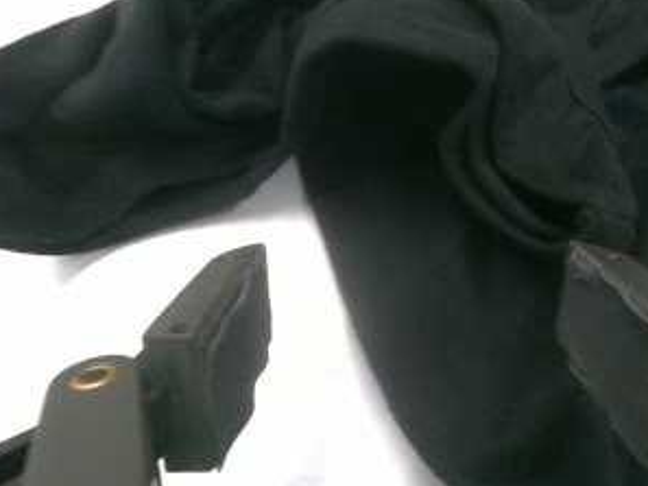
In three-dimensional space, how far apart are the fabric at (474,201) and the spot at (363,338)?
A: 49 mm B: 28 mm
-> A
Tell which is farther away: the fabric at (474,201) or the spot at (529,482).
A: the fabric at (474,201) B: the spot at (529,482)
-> A
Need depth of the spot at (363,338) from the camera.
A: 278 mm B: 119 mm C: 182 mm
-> B
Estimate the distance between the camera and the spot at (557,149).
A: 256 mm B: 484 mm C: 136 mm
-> C
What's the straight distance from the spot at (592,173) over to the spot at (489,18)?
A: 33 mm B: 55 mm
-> B
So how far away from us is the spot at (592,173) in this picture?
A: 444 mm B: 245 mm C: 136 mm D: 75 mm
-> C
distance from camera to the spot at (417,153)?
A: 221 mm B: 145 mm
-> B
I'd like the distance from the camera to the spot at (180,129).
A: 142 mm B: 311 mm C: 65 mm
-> A
